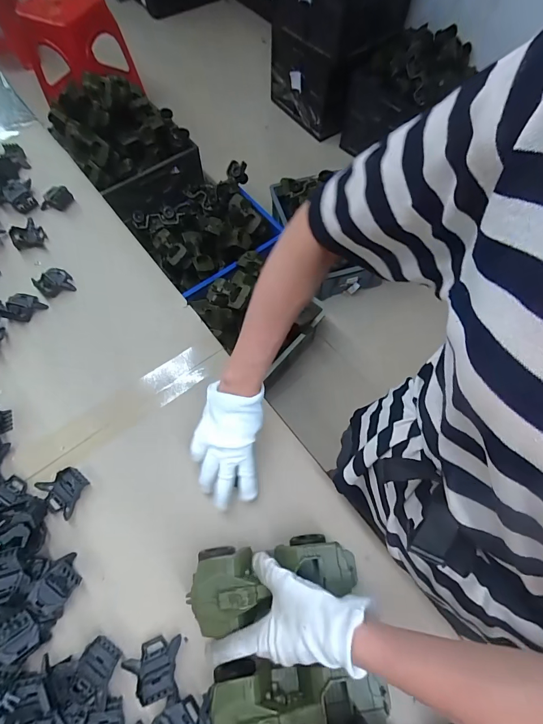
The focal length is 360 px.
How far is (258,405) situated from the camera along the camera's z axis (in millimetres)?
444

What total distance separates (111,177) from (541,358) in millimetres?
1403

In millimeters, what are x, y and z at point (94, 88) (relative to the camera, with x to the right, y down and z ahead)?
(-581, -899, 1169)

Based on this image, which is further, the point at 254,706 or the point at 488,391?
the point at 254,706

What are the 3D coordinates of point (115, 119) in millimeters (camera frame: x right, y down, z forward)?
(-511, -792, 1162)

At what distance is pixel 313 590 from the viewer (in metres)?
0.353

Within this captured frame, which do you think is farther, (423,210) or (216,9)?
(216,9)

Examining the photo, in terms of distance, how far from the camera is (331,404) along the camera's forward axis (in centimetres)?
137.5

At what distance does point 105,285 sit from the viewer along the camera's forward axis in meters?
0.639

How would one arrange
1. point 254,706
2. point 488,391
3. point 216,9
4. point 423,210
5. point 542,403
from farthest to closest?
point 216,9, point 254,706, point 423,210, point 488,391, point 542,403

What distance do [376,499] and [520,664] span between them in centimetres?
16.7

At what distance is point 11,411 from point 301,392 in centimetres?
97.3

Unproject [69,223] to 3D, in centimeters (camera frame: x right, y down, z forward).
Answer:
(-38.7, -26.5, 68.2)

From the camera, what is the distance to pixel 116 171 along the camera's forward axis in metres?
1.211

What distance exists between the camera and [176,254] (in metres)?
1.258

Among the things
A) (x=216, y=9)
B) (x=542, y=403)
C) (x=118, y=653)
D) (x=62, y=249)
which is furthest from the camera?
(x=216, y=9)

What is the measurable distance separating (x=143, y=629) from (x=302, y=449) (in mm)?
300

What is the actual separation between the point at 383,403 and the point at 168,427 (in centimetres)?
32.1

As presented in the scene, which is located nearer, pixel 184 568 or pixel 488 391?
pixel 488 391

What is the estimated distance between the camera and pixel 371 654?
0.303 meters

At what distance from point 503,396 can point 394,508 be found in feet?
0.706

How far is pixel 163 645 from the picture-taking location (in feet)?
1.381

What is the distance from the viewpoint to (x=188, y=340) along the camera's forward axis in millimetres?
603
